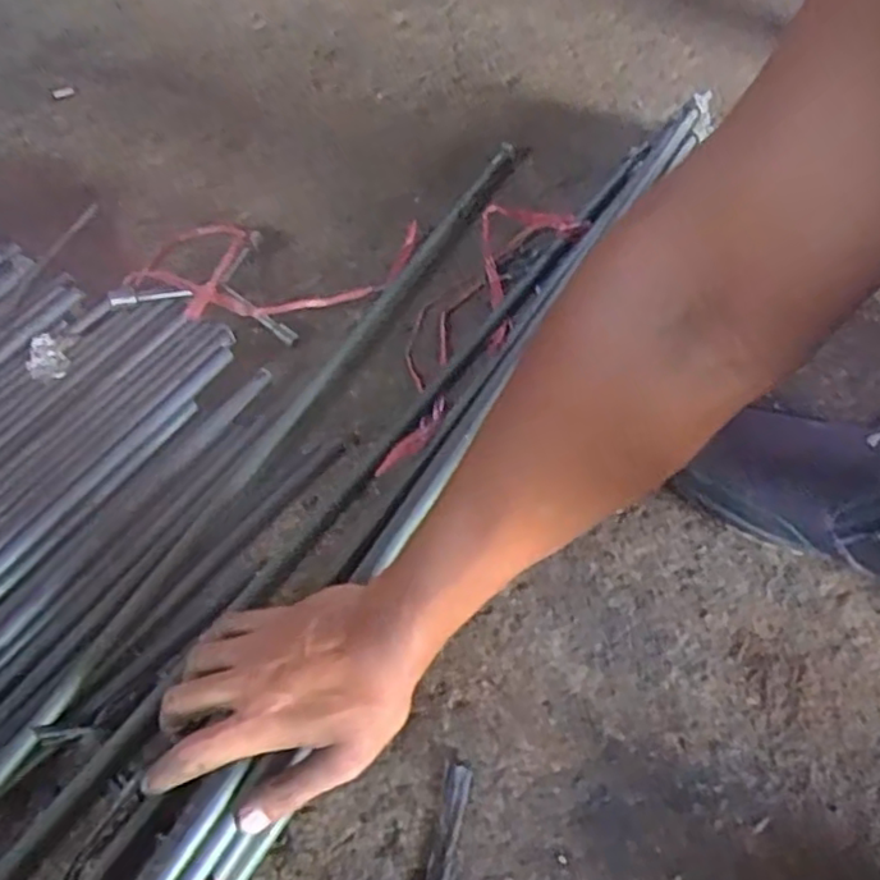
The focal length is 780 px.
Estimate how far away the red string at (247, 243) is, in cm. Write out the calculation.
Edges: (128, 275), (398, 273)
True size: about 24.3 cm
Size in pixels = sqrt((398 - 128)^2 + (275 - 273)^2) = 270 px
Distance from the camera = focal length * true size / size in pixels = 780 * 24.3 / 270 = 70.2 cm
